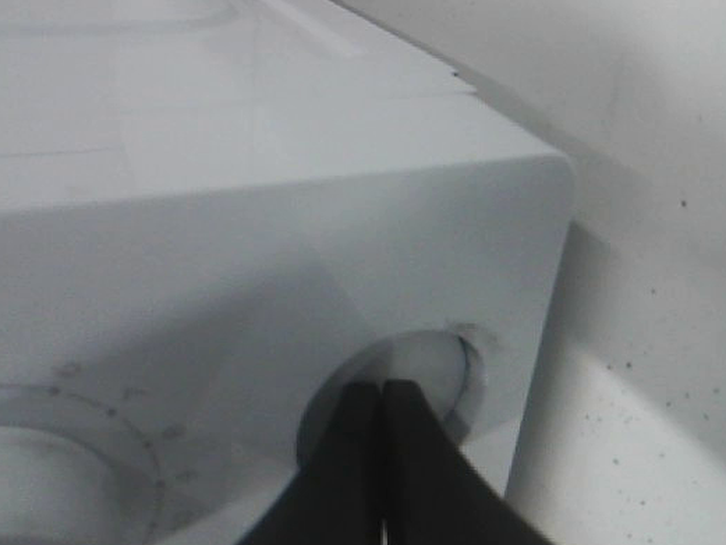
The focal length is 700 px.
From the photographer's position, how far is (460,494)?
0.083 metres

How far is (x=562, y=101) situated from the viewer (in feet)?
0.457

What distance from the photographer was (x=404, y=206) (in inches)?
3.94

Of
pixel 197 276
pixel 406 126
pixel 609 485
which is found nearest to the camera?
pixel 197 276

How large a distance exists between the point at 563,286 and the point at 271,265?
7.6 cm

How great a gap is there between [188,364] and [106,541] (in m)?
0.023

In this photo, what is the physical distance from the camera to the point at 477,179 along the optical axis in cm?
10.4

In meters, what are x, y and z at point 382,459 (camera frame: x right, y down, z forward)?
(0.003, 0.027, 0.100)

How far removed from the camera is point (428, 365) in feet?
0.386

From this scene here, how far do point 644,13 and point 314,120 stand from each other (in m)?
0.059

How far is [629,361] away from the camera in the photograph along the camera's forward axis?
13.2 cm

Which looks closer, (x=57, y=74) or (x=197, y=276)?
(x=197, y=276)

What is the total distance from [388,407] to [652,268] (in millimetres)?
55

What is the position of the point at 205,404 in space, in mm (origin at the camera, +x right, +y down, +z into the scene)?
(-22, 19, 100)

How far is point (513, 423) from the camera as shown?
134mm

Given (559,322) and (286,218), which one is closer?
(286,218)

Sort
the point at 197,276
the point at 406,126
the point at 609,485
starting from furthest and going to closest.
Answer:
the point at 609,485 → the point at 406,126 → the point at 197,276

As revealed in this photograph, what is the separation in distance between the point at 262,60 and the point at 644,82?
70mm

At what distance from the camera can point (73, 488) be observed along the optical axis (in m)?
0.087

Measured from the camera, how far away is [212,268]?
91 millimetres

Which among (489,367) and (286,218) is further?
(489,367)

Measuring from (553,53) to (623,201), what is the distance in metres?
0.035

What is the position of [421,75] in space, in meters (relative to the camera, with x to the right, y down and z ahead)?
(0.012, -0.039, 0.137)
